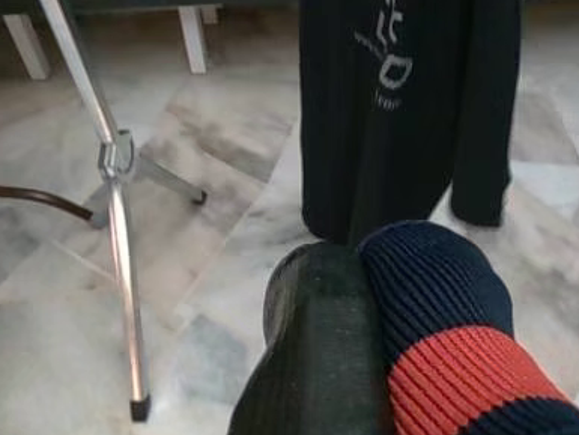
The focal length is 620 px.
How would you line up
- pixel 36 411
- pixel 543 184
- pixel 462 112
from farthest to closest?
pixel 543 184 → pixel 36 411 → pixel 462 112

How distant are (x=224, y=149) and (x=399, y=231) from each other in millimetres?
1187

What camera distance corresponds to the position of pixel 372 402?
0.203 feet

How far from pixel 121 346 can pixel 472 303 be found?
0.939 m

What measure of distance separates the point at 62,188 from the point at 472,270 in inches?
48.07

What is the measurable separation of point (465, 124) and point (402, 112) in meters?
0.071

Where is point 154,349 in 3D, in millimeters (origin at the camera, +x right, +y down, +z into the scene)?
(-205, 202, 941)

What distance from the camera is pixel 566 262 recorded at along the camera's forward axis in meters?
1.000

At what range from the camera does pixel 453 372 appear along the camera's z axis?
2.48 inches

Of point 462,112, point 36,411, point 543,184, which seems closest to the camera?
point 462,112

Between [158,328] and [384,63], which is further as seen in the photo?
[158,328]

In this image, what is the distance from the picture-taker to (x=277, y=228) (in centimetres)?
109.9

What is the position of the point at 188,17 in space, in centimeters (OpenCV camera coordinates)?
(-21.7, -43.5, 134.9)

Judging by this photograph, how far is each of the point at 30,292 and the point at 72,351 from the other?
0.151 metres

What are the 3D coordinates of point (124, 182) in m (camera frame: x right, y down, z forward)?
(-0.216, -0.045, 0.817)

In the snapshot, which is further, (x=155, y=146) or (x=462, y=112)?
(x=155, y=146)

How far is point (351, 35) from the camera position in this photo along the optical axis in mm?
617

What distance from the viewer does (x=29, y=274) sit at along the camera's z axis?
105.9 centimetres

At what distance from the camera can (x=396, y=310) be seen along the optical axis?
7.3 cm

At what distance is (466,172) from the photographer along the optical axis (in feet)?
1.791

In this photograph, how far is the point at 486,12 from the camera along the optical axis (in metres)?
0.453

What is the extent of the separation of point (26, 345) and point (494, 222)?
0.742 m
